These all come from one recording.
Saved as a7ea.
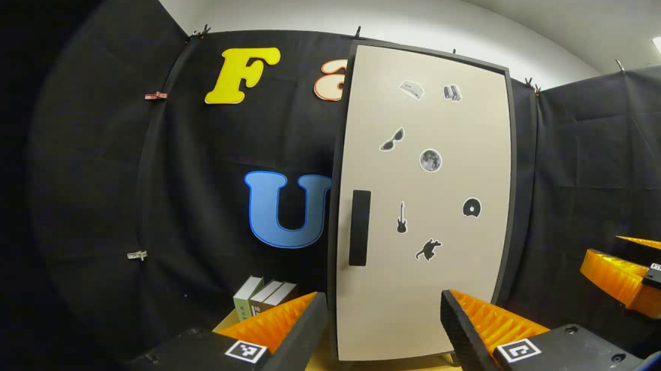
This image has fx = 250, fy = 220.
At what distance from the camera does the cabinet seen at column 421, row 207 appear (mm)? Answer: 442
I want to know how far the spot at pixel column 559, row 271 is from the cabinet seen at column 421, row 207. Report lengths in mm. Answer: 1046
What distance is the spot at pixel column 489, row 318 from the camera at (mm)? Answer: 87
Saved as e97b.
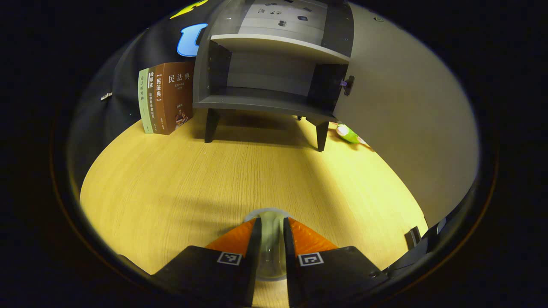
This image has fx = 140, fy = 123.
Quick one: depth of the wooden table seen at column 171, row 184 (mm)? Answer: 205
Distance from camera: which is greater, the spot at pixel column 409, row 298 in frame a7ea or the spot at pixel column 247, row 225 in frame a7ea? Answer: spot at pixel column 247, row 225 in frame a7ea
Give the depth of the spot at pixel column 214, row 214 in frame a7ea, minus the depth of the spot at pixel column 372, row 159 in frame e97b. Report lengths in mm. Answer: 426
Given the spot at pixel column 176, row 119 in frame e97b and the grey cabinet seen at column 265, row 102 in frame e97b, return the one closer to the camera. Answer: grey cabinet seen at column 265, row 102 in frame e97b
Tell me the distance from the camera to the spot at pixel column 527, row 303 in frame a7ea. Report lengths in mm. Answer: 820
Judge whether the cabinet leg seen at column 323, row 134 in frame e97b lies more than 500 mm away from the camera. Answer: No.
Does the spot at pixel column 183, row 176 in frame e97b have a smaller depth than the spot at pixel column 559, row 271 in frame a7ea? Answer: Yes.
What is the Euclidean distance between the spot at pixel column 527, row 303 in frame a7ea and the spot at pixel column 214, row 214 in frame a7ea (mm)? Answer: 1574
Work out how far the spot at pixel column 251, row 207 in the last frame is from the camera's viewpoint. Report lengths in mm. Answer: 206
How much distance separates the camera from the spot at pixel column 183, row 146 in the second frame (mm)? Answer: 302
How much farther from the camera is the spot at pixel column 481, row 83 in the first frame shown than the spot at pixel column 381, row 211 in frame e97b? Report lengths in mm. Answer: 209
